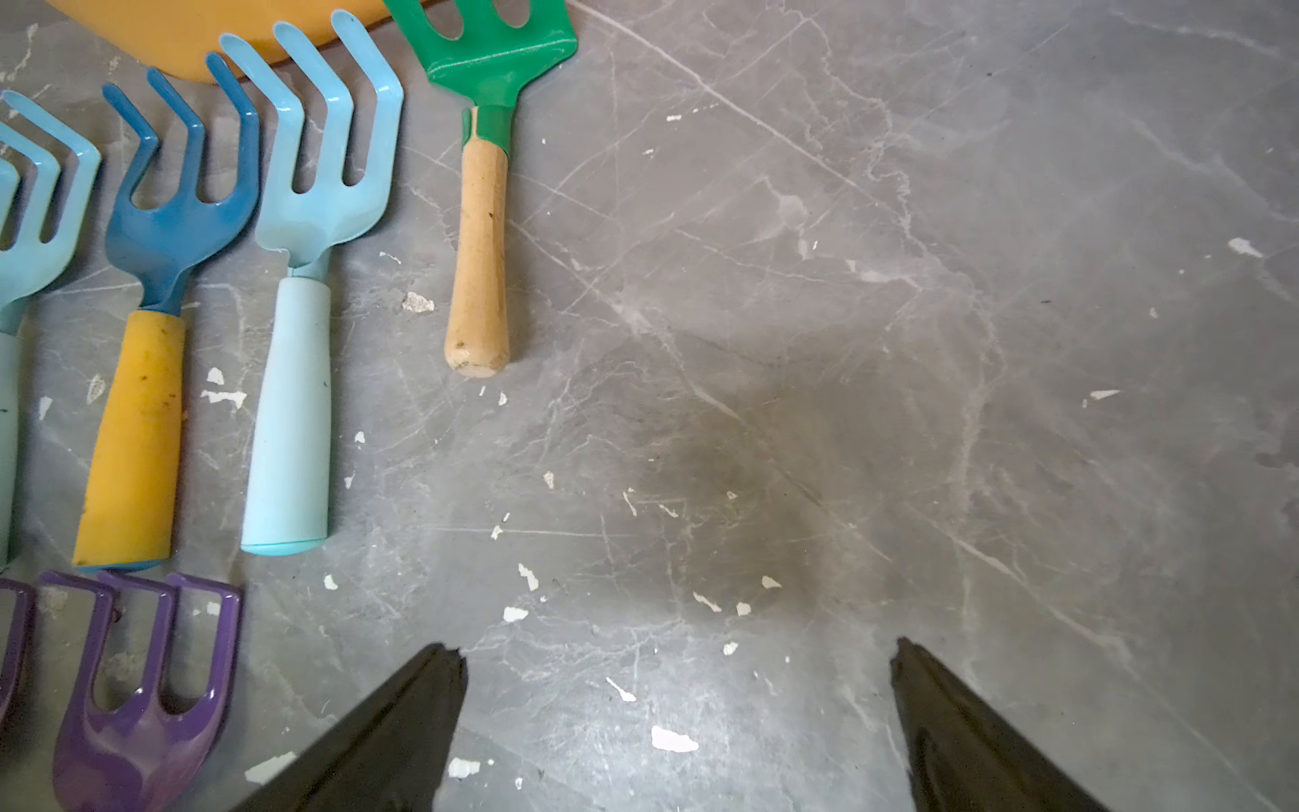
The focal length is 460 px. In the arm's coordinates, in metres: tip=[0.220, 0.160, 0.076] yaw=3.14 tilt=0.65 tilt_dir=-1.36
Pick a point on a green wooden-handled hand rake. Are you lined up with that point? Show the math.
Green wooden-handled hand rake: pixel (484, 65)
Spot straight below the gripper: (693, 591)
Error right in the picture ≈ -0.092 m
Error up in the picture ≈ 0.213 m
Picture right, in the arm's axes = (cos(yaw), sin(yaw)) = (cos(3.14), sin(3.14)) = (-1.000, 0.002)
Picture up, in the arm's axes = (-sin(yaw), cos(yaw)) = (-0.002, -1.000)
Move = error right × picture right + error up × picture up = -0.092 × (-1.000, 0.002) + 0.213 × (-0.002, -1.000) = (0.092, -0.213) m
Goal = tip + move = (0.220, 0.160) + (0.092, -0.213) = (0.312, -0.053) m
Length of the move = √(0.092² + (-0.213)²) = 0.232 m
Lined up (within 0.02 m)? 0.232 ≥ 0.02, so no
